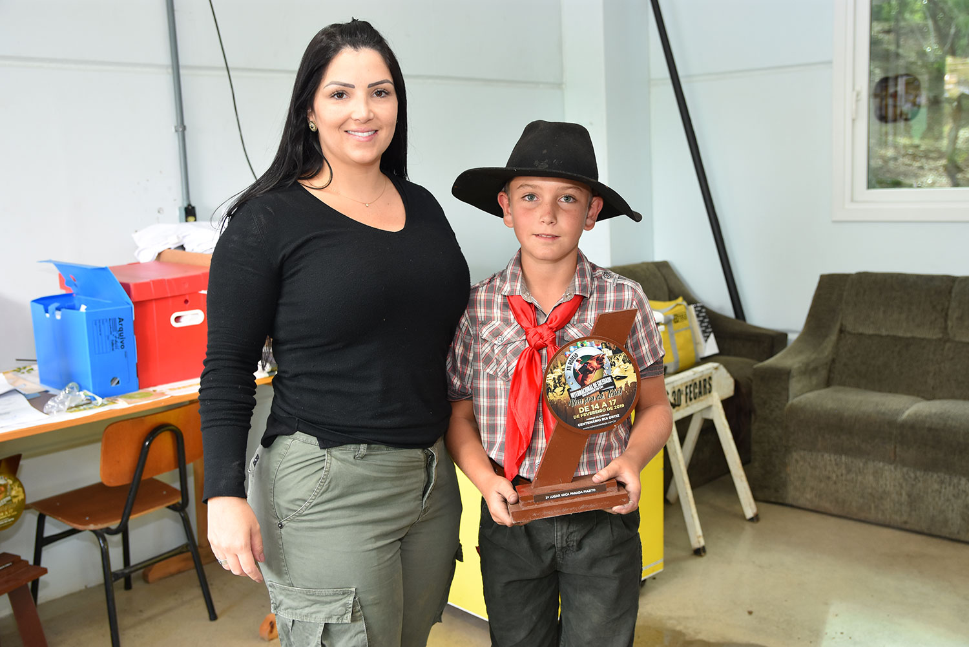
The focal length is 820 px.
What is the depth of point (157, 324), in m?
2.46
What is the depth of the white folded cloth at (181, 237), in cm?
274.2
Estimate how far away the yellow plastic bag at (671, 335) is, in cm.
355.9
